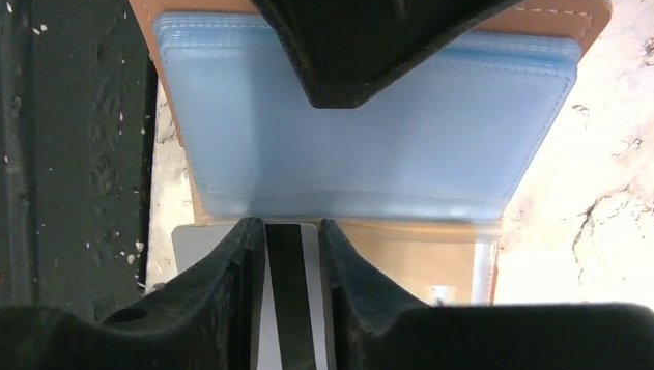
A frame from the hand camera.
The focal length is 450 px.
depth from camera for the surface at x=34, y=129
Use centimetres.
14.7 centimetres
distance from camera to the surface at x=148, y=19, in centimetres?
10.2 centimetres
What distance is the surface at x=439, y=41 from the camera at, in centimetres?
8.0 centimetres
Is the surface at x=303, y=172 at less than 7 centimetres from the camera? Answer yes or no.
No
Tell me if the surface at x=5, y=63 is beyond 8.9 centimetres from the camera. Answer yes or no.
Yes
